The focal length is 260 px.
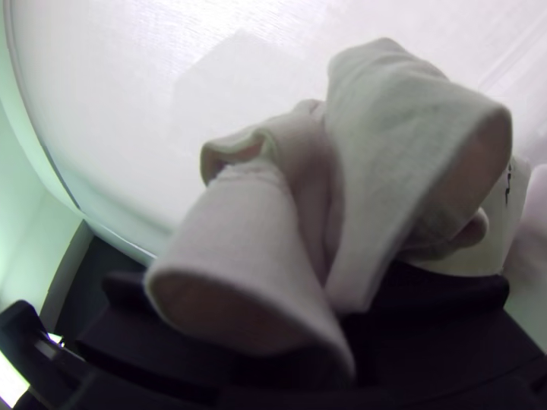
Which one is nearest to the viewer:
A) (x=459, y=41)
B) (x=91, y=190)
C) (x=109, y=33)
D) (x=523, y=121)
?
(x=459, y=41)

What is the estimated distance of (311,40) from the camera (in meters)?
0.245

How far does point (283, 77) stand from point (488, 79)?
0.257 metres

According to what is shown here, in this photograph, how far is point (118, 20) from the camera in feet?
0.846

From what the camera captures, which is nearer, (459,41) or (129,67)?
(459,41)

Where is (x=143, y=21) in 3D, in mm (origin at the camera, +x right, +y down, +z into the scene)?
(-190, -238, 258)

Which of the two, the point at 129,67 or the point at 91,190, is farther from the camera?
the point at 91,190

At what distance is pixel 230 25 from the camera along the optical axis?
249 mm

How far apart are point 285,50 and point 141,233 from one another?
3.359ft

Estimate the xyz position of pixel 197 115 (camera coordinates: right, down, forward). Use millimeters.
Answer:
(-126, -140, 390)

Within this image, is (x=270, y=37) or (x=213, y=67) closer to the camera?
(x=270, y=37)

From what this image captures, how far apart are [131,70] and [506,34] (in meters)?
0.521

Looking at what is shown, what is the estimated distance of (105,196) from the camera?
32.77 inches

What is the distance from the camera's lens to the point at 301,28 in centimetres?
23.6

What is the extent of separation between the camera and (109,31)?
0.275 m

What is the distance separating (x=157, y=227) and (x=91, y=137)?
1.449 ft

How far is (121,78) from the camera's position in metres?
0.354

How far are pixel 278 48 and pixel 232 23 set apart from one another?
6.5cm

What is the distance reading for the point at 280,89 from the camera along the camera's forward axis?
1.031 ft

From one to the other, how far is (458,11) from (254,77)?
260 mm

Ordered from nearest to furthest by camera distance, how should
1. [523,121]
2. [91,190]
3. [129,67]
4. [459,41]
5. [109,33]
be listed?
[459,41]
[523,121]
[109,33]
[129,67]
[91,190]

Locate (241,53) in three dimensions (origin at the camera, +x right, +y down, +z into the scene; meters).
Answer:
(-0.044, -0.183, 0.280)

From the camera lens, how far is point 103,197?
84.5 cm
